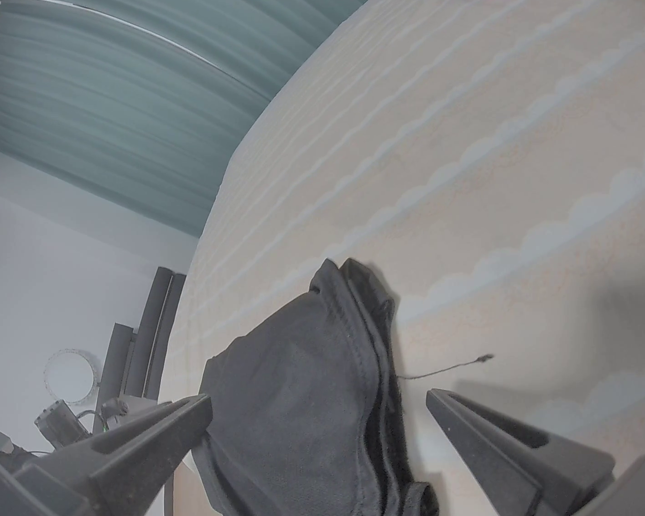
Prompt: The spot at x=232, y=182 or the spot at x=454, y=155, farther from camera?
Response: spot at x=232, y=182

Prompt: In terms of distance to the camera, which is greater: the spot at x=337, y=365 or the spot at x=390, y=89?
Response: spot at x=390, y=89

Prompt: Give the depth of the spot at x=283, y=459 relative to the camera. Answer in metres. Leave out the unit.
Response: 0.14

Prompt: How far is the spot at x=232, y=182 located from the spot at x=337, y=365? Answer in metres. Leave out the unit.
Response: 0.83

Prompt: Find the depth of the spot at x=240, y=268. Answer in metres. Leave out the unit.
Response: 0.38

